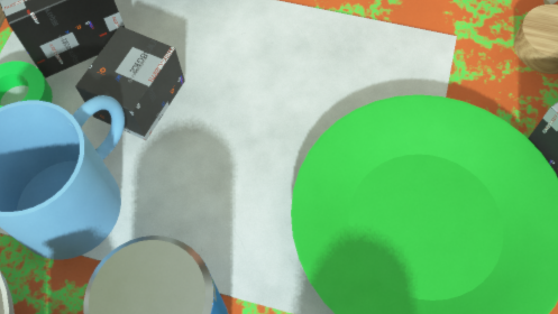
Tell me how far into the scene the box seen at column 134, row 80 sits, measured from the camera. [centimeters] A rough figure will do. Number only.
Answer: 48
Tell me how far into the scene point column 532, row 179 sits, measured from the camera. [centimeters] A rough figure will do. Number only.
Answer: 48
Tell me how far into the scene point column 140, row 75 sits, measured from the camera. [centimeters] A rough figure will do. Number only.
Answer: 49
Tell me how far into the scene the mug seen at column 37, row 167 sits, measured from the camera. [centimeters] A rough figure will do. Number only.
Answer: 50
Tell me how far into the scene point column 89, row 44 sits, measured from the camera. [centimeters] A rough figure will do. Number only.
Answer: 54
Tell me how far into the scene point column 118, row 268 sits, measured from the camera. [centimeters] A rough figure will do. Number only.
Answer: 36
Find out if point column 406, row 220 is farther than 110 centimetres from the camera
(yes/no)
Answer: No
